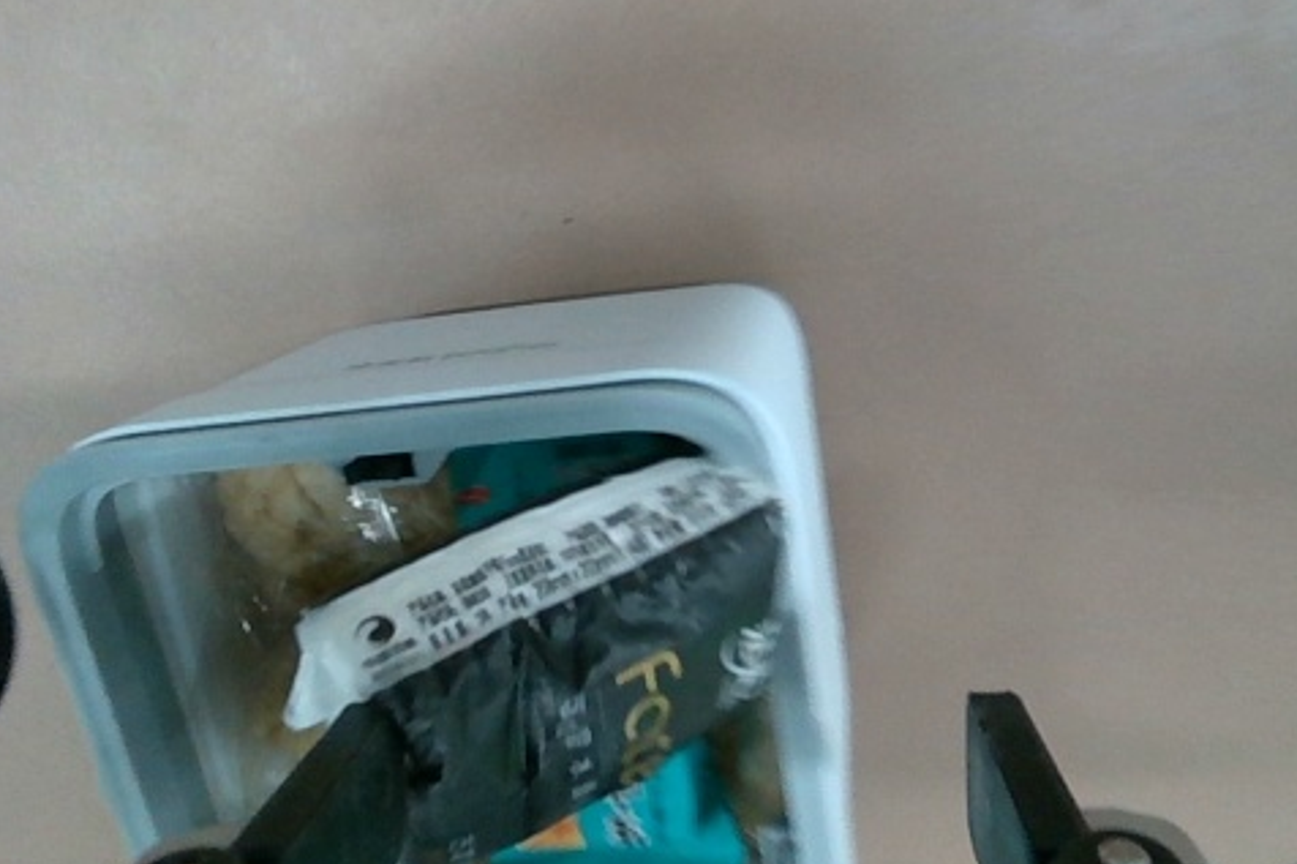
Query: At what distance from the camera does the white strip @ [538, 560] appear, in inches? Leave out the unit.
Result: 6.4
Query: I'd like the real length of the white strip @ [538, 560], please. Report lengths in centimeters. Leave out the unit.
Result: 7.3
